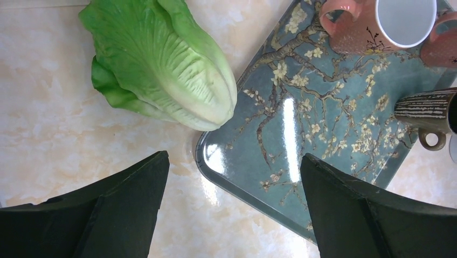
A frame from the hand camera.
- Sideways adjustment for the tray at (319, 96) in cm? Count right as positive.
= +13.3
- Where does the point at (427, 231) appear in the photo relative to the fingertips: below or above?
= below
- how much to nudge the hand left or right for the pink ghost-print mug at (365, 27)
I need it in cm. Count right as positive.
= +15.1
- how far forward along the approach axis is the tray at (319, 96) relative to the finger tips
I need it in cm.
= 18.5
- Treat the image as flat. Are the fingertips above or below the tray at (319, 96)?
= below
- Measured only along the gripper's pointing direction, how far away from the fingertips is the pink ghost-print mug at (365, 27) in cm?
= 17.6
